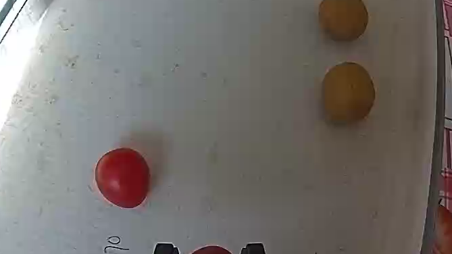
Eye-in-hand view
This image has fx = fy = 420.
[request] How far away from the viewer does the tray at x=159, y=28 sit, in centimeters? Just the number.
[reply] 20.5
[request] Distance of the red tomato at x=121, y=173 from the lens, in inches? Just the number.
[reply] 6.3
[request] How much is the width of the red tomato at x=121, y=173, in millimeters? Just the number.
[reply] 22
